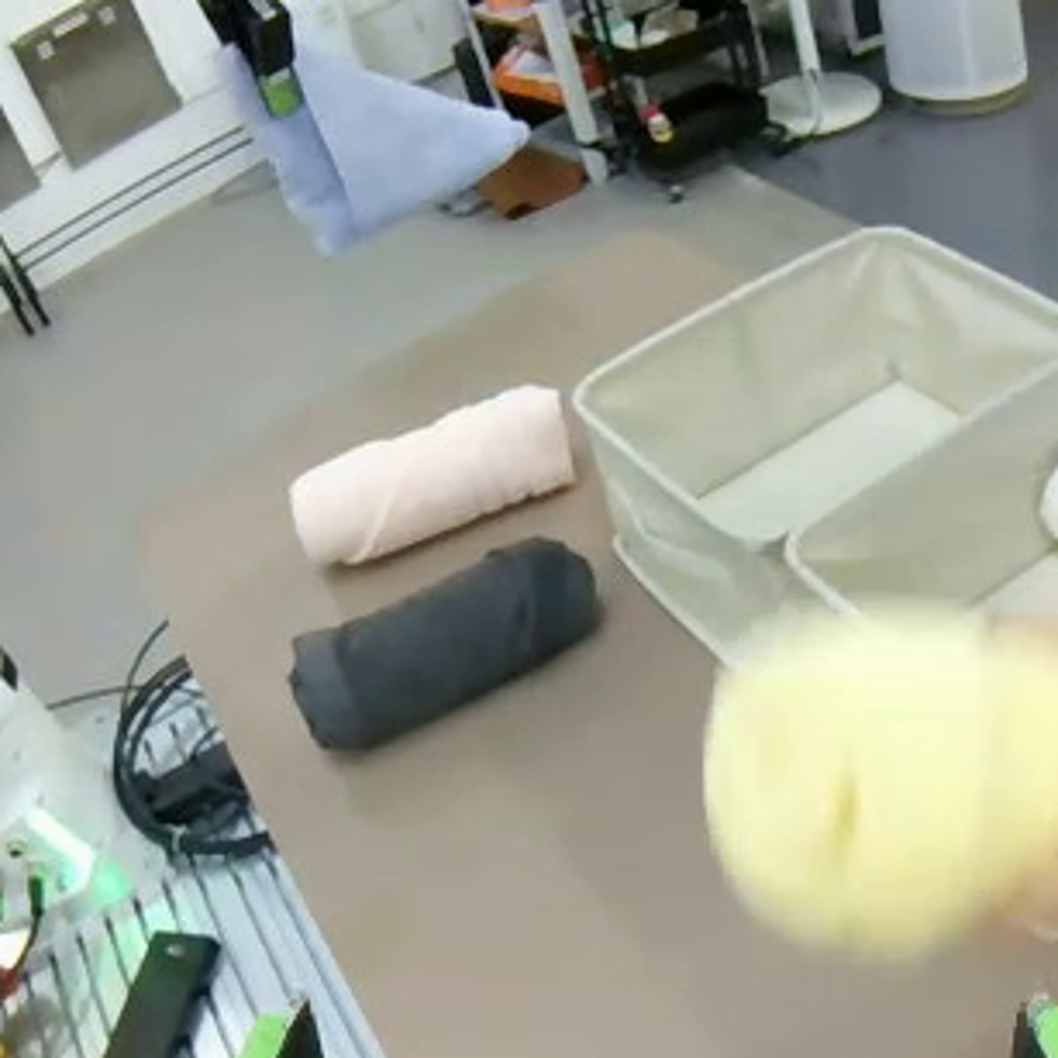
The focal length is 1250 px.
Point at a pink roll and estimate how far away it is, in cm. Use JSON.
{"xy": [391, 494], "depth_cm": 90.9}
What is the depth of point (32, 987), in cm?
94.4
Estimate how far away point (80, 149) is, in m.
3.67
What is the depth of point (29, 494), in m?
2.96
